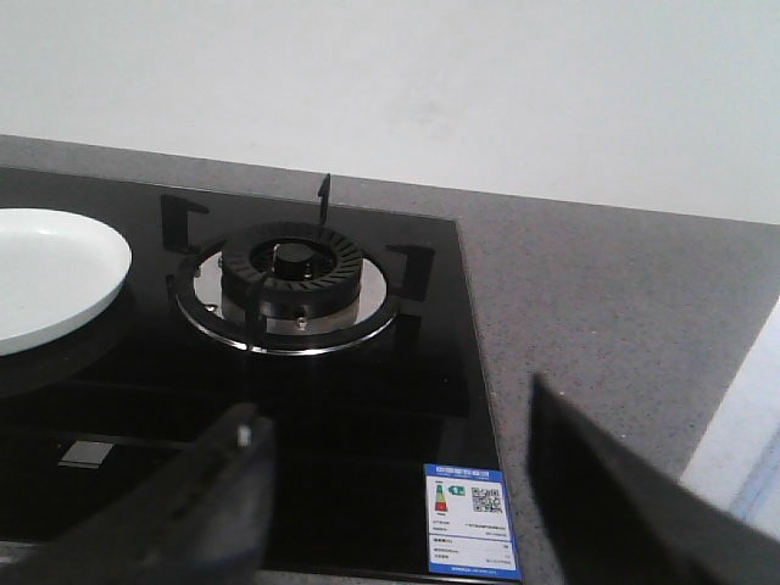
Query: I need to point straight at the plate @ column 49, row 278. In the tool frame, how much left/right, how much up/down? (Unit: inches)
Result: 10.0 inches to the left; 3.4 inches down
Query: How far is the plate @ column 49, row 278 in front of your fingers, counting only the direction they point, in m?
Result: 0.318 metres
